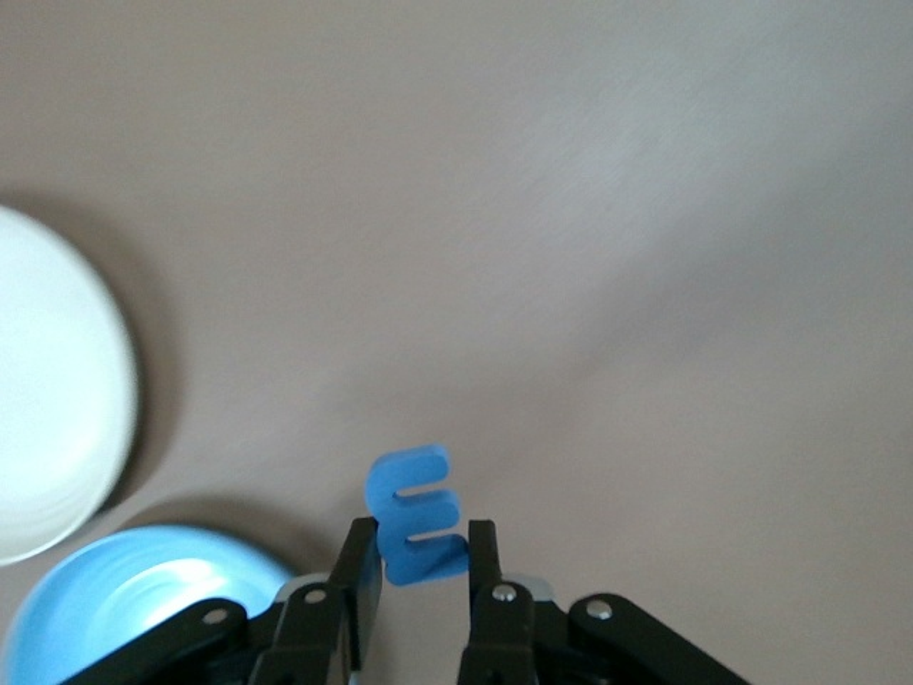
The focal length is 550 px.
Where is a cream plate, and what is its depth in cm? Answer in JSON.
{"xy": [67, 363], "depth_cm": 29.9}
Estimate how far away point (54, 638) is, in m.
0.309
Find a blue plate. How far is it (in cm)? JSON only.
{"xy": [129, 581], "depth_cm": 30.7}
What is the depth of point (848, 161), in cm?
25.7
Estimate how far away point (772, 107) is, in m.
0.258
